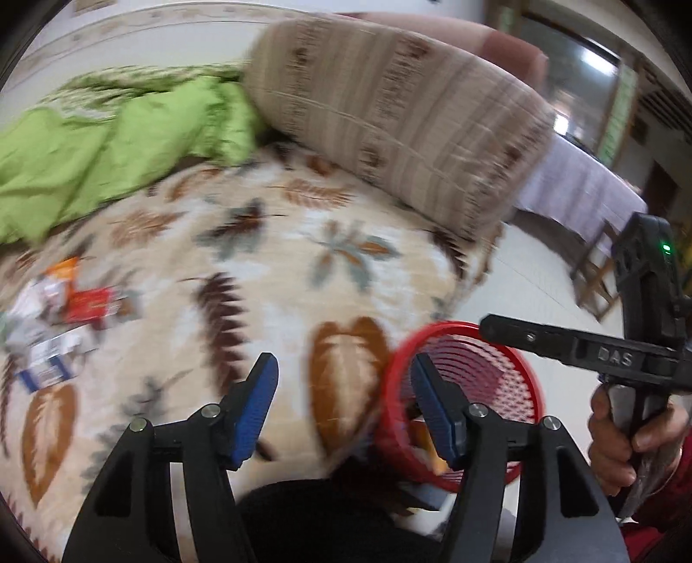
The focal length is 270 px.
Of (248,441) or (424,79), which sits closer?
(248,441)

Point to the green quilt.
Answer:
[108,139]

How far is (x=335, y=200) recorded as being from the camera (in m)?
0.502

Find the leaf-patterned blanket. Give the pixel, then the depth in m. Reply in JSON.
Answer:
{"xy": [268, 260], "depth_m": 0.346}

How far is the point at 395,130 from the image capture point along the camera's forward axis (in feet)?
1.414

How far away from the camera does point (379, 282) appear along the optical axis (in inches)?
13.84

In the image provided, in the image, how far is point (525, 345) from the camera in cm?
14.2

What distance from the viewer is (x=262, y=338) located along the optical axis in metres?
0.261

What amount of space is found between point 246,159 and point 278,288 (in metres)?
0.454

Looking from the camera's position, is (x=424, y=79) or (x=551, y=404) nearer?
(x=424, y=79)

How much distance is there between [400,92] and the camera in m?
0.383

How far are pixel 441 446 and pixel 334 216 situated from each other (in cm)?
42.5

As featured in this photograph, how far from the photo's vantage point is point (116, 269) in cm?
29.1

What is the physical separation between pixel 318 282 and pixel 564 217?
183.1 cm

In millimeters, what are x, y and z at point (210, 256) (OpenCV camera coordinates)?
(-189, -46, 339)

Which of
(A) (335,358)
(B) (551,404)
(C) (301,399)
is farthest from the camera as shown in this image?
(B) (551,404)

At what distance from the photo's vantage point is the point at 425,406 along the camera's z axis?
0.301ft

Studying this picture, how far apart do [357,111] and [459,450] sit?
22.53 inches

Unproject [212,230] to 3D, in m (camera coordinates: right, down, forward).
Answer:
(-0.213, -0.094, 0.381)
